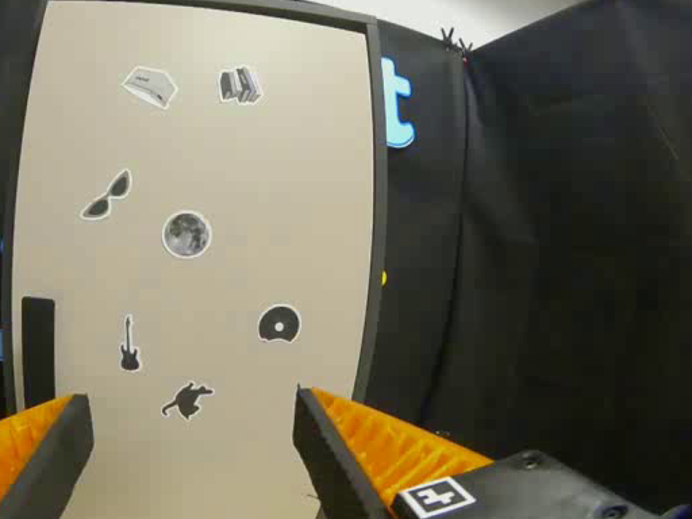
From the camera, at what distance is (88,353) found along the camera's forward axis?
0.348 metres

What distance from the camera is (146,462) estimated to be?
376mm

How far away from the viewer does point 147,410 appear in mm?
374

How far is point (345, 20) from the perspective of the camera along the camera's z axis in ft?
1.443

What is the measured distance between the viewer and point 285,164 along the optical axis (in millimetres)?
415

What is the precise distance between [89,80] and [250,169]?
0.604 feet

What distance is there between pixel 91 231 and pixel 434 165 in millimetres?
1037

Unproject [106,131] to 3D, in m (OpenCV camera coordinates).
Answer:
(-0.210, -0.132, 0.338)

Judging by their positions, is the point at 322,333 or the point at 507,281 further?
the point at 507,281

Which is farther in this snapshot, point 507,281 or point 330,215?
point 507,281

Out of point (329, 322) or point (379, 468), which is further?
point (329, 322)

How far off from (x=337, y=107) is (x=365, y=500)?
418mm

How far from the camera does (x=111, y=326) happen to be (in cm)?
35.6

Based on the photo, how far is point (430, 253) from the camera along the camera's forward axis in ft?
4.118

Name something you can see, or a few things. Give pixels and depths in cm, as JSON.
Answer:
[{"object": "tall beige cabinet", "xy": [195, 275], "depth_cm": 38.5}, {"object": "dark vertical handle", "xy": [37, 349], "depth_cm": 32.2}]

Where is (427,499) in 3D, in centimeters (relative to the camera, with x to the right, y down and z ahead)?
(2.6, 6.6, 9.3)

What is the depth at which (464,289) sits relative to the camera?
1.302m

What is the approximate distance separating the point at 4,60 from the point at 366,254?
0.896 metres
